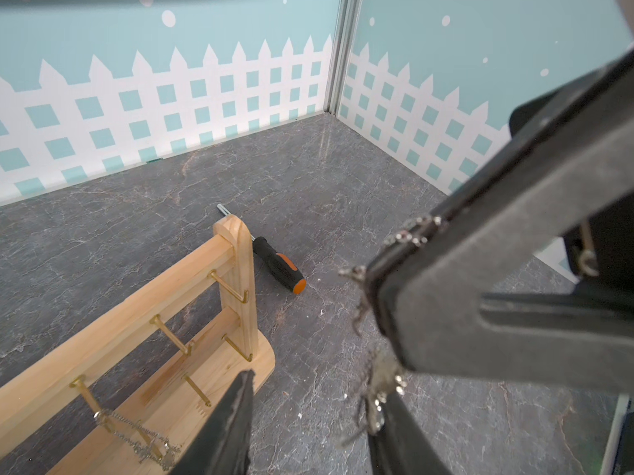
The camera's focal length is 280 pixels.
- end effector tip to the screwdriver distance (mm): 278
